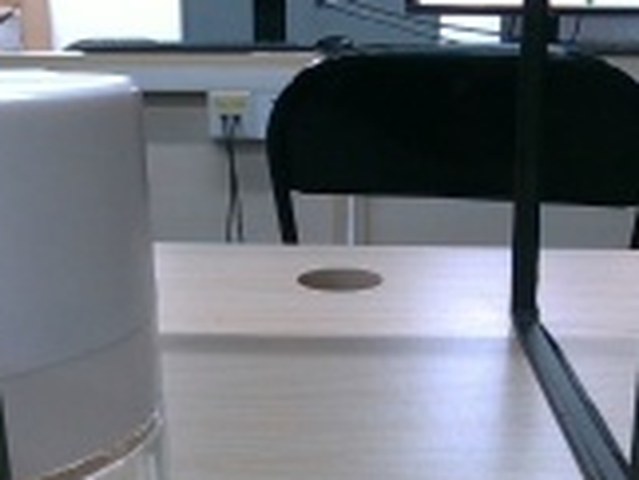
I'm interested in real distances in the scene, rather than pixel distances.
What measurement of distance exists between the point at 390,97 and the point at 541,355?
593 mm

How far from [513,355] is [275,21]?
1.710 meters

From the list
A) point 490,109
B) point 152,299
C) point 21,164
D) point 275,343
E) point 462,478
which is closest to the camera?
point 21,164

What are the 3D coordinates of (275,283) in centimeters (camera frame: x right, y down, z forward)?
(-2.5, 2.6, 49.6)

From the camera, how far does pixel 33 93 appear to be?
4.06 inches

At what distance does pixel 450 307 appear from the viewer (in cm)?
44.9

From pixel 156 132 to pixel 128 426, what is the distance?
153.2cm

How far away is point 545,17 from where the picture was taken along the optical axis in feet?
1.298

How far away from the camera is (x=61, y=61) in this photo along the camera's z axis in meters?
1.595

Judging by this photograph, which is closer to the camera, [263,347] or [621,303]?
[263,347]

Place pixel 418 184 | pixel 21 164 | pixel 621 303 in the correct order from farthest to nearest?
1. pixel 418 184
2. pixel 621 303
3. pixel 21 164

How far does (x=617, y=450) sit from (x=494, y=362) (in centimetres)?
9.5

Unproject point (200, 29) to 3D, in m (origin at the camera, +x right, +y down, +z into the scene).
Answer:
(-0.616, -1.089, 4.596)

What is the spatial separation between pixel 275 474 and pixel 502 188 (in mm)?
742

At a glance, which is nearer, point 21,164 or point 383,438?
point 21,164

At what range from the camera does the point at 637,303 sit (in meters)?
0.454

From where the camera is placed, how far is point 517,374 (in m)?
0.355

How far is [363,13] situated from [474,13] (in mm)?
453

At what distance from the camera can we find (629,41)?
1.717 metres

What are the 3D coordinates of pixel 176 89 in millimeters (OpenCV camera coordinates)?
(-258, -271, 1594)

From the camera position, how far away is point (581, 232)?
4.860ft

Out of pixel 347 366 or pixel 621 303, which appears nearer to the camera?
pixel 347 366

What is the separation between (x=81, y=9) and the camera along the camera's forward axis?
4.675 m
